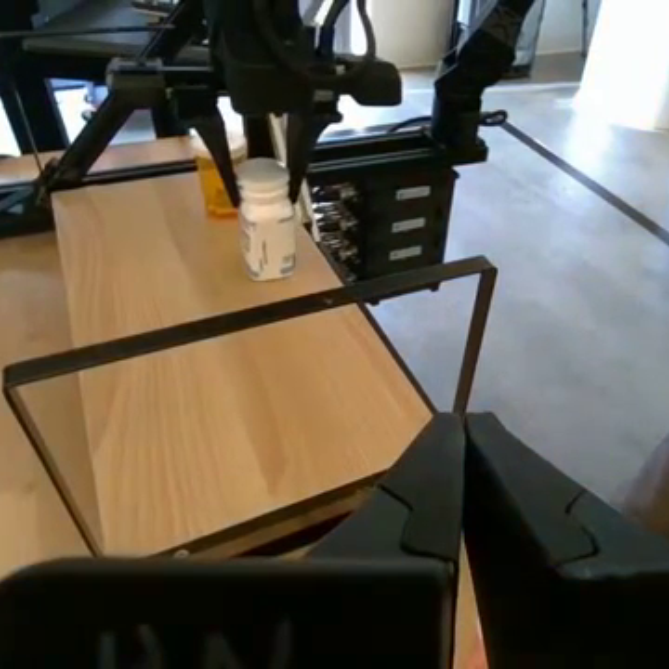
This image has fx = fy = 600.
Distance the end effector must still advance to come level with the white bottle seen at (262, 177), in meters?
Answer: Estimated 0.346 meters.
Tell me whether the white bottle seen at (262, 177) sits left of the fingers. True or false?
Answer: True
